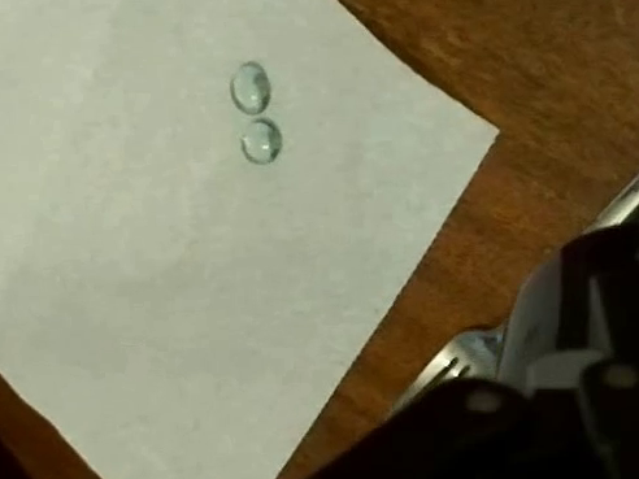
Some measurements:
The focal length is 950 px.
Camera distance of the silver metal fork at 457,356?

374 millimetres.

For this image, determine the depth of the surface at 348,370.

410 millimetres.

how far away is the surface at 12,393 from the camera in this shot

541 millimetres.

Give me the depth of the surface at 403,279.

383 millimetres.

